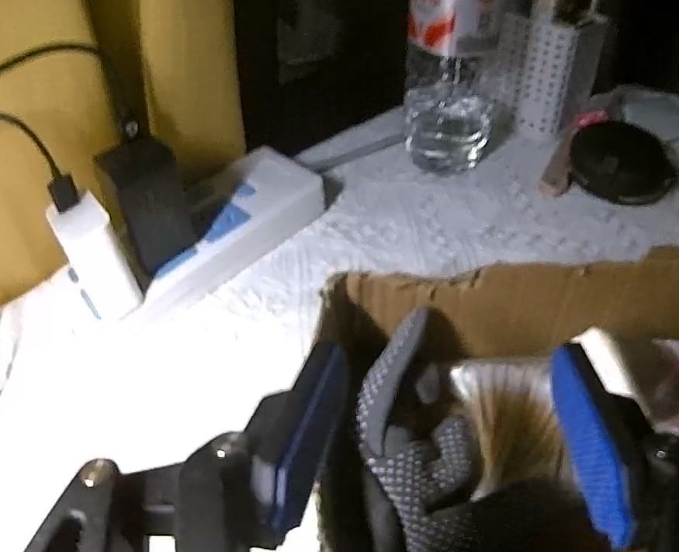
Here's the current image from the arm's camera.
The distance between the camera and the spot at pixel (x=618, y=367) comes out to 156 mm.
The direct distance between the spot at pixel (x=134, y=141) and the spot at pixel (x=633, y=177) works out to 342 mm.
From the lens, the spot at pixel (x=633, y=177) is about 304 mm away.
The spot at pixel (x=400, y=303) is at a depth of 210 mm.
The real-world distance between the spot at pixel (x=372, y=259) and the spot at pixel (x=400, y=303) is approximately 98 mm.
Looking through the camera, the spot at pixel (x=227, y=386) is about 243 mm away.
The distance between the camera and the spot at pixel (x=617, y=86) comes out to 457 mm.
The spot at pixel (x=134, y=141) has a depth from the camera of 238 mm.
